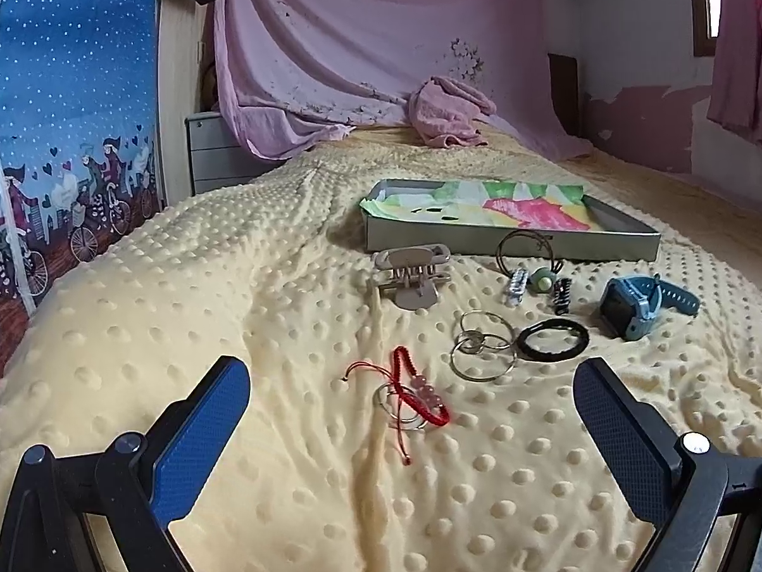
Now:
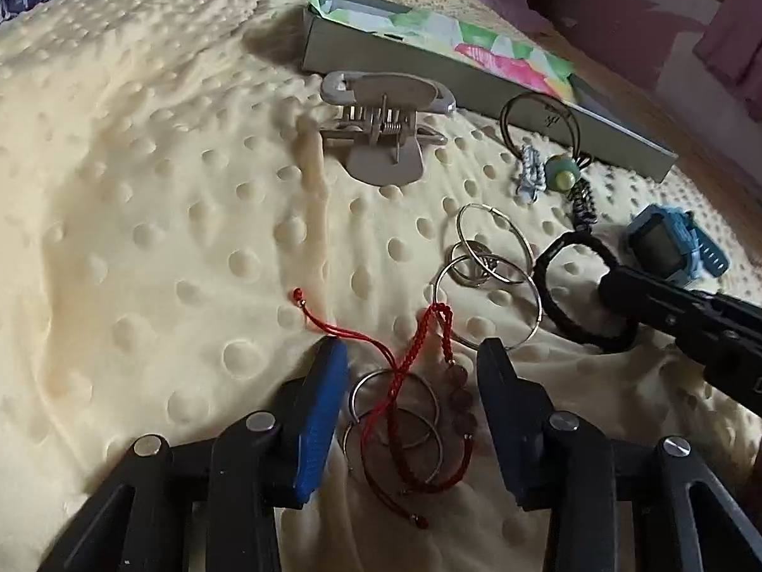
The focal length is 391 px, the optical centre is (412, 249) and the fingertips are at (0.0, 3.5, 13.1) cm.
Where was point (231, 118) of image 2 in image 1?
[328, 284]
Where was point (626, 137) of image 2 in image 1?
[608, 236]
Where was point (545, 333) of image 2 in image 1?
[516, 369]
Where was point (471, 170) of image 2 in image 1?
[473, 292]
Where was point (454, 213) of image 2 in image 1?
[460, 318]
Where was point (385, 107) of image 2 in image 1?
[407, 266]
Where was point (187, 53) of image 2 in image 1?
[293, 248]
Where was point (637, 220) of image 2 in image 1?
[604, 294]
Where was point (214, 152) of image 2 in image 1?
[322, 301]
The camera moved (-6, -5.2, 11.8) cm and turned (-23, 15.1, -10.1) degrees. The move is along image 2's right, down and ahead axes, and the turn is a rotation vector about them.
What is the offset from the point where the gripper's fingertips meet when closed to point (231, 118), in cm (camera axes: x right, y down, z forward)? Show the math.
Match in image 1: (328, 284)
Lens distortion: too large to triangulate
Depth ≈ 15.1 cm
Right of the camera ≈ -7.9 cm
Down from the camera ≈ -5.8 cm
From the fingertips = (right, down, depth) - fingertips = (-7.9, -5.8, 15.1) - (0.0, 3.5, 13.1) = (-7.9, -9.3, 2.0) cm
Between the fingers? no
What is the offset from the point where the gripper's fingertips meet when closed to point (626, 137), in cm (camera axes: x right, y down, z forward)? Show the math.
Match in image 1: (608, 236)
Lens distortion: too large to triangulate
Depth ≈ 28.3 cm
Right of the camera ≈ 18.1 cm
Down from the camera ≈ -9.5 cm
From the fingertips = (right, down, depth) - fingertips = (18.1, -9.5, 28.3) - (0.0, 3.5, 13.1) = (18.1, -13.0, 15.2) cm
Between the fingers? no
